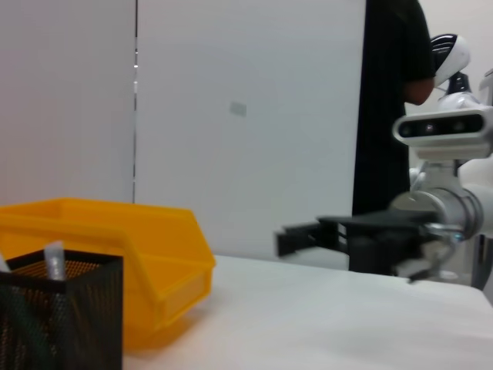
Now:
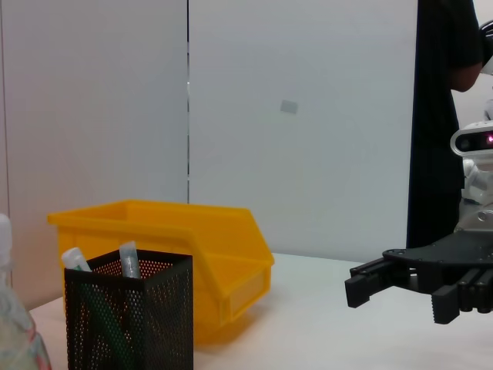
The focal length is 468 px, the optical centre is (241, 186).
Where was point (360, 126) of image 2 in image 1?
[307, 131]
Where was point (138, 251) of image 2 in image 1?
[65, 251]
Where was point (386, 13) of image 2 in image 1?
[332, 20]
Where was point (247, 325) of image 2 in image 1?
[185, 329]
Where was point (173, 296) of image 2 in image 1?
[100, 298]
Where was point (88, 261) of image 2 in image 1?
[8, 261]
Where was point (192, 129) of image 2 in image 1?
[139, 128]
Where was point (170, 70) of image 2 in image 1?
[116, 67]
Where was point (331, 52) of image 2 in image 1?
[279, 56]
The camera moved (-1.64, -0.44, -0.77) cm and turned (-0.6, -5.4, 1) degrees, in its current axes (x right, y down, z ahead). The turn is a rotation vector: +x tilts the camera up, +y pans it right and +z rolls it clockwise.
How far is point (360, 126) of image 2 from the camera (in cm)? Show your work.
Match in image 1: (307, 131)
Lens distortion: small
With the camera's turn undone = (307, 131) rotated by (0.6, 5.4, -1) degrees = (352, 123)
Shift in x = 352 - 360 = -8 px, too small to triangulate
Depth: about 78.7 cm
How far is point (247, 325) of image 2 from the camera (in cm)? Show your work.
Match in image 1: (185, 329)
Lens distortion: small
With the camera's turn undone = (185, 329) rotated by (0.6, 5.4, -1) degrees = (232, 323)
Shift in x = 232 - 247 = -15 px
Pixels from centre = 232 - 241 = -9 px
Depth = (focal length * move right - pixels from centre * move ahead) / shift = (468 * (-1.64) - (-9) * (-0.77)) / (-15) = (-767.52 - 6.93) / (-15) = -774.45 / (-15) = 51.6 cm
